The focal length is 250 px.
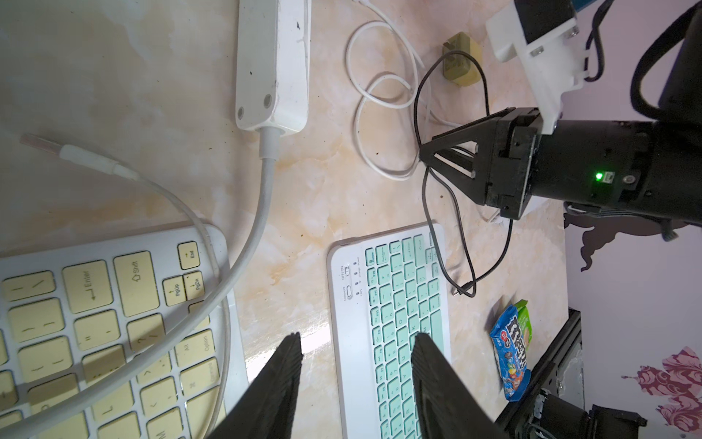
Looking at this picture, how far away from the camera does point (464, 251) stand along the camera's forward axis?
31.4cm

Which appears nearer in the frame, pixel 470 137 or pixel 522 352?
pixel 470 137

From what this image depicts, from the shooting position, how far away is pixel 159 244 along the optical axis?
0.433ft

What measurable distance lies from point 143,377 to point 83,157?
107mm

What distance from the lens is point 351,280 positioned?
0.208 m

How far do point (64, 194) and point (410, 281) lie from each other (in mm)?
246

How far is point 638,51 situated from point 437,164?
2.019 ft

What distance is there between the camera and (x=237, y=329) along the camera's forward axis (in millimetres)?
156

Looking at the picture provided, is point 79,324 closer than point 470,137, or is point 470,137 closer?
point 79,324

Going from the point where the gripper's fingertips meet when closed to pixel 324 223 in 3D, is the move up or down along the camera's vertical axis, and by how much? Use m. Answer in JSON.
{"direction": "up", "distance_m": 0.041}

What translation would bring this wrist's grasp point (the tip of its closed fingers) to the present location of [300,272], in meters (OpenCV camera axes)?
(-0.040, -0.007, 0.088)

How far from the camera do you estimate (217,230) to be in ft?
0.488

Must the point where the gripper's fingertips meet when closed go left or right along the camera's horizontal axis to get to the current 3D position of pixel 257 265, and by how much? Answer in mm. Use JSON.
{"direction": "left", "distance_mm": 65}

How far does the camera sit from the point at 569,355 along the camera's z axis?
55.5cm

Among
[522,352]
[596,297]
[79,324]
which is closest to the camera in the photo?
[79,324]

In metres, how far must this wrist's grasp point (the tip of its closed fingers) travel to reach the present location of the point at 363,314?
0.124

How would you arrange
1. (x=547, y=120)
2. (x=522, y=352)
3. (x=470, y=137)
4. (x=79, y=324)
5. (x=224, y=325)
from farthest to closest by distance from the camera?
(x=522, y=352) → (x=470, y=137) → (x=547, y=120) → (x=224, y=325) → (x=79, y=324)

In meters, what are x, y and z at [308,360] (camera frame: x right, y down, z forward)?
(-0.035, 0.107, 0.186)

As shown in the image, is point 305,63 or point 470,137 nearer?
point 305,63

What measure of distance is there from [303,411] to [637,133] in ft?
0.954

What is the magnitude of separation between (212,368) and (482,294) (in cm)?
32.8

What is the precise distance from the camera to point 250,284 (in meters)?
0.162

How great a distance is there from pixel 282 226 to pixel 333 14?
168 mm

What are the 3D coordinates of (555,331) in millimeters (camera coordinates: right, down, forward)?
(430, 242, 521)

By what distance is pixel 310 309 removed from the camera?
0.188 metres

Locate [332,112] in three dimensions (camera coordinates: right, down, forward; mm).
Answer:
(-17, -75, 200)

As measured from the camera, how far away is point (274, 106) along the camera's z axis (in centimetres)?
13.1
